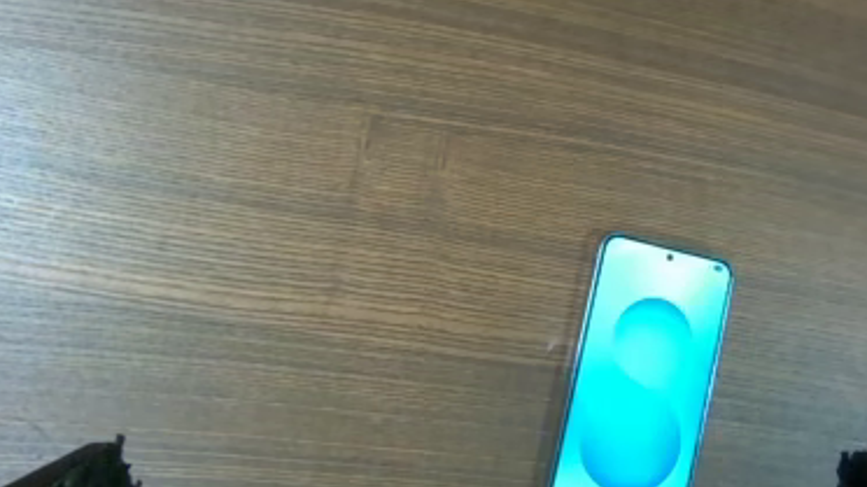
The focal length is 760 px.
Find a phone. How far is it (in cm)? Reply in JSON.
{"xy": [663, 287], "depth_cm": 36.8}
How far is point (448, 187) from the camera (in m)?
0.36
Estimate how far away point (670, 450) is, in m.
0.36
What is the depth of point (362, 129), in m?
0.35
